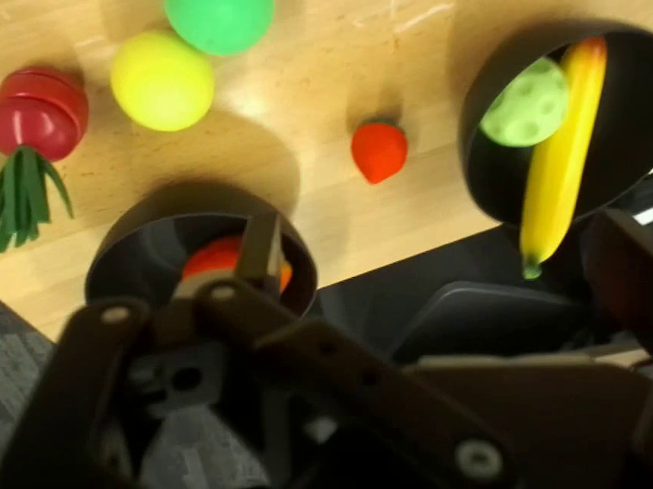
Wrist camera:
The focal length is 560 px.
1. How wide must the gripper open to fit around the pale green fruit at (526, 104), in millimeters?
60 millimeters.
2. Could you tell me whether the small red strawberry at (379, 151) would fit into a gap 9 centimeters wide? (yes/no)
Yes.
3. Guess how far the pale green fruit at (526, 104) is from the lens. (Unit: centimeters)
35.3 centimeters.
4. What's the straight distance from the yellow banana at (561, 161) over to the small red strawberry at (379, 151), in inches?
5.2 inches.
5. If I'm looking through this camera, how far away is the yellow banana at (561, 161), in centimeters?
40.1 centimeters.
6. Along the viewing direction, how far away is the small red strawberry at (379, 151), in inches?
15.8 inches.
